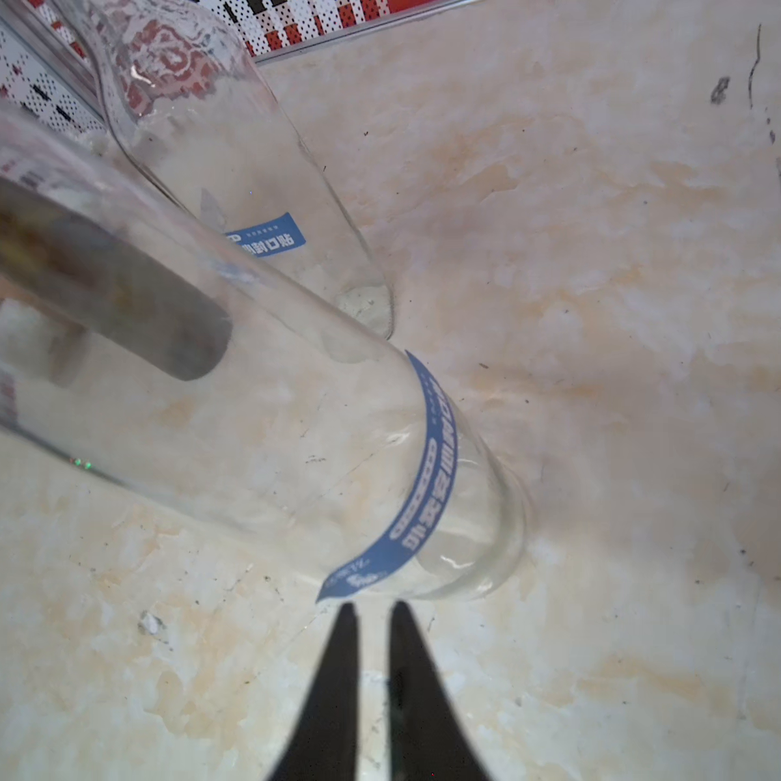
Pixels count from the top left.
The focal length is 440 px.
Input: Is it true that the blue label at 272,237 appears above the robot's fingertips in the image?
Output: Yes.
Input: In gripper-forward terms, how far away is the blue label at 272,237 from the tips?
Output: 16.1 cm forward.
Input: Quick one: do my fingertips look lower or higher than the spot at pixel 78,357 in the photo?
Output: The fingertips are lower in the photo.
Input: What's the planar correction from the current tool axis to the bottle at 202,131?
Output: Shift 6.7 cm to the left and 9.4 cm up.
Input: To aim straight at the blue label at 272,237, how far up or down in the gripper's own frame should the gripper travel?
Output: That's 5.2 cm up, gripper frame.
